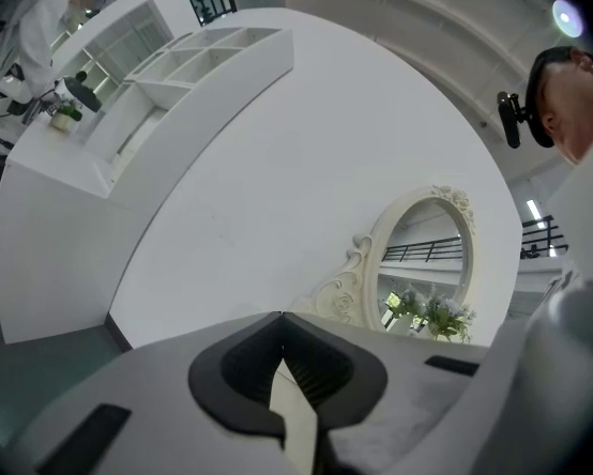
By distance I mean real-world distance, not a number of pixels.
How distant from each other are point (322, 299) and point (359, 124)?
75.6 centimetres

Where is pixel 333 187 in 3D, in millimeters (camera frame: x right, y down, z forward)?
(142, -188, 595)

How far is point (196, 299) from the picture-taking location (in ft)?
1.795

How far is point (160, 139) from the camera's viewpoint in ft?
1.359

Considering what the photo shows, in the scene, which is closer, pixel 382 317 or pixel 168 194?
pixel 382 317

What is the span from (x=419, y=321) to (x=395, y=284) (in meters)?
0.181

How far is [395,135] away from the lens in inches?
24.59

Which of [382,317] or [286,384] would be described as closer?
[286,384]

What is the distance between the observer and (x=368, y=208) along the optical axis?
581 millimetres

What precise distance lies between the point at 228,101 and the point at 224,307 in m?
0.888

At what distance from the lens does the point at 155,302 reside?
0.544 metres

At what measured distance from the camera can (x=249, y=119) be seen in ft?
2.143

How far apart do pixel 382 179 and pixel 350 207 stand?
0.626 feet

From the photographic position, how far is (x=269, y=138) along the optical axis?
63.3 cm

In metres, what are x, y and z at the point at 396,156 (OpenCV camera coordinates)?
(0.441, -0.348, 0.609)

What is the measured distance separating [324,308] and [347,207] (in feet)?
1.199

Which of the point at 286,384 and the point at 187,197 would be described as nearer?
the point at 286,384

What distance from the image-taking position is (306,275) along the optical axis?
0.554m

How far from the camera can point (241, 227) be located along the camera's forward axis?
1.912 feet

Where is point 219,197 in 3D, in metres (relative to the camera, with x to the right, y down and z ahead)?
(-0.309, -0.164, 0.601)

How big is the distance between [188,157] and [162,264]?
497 mm
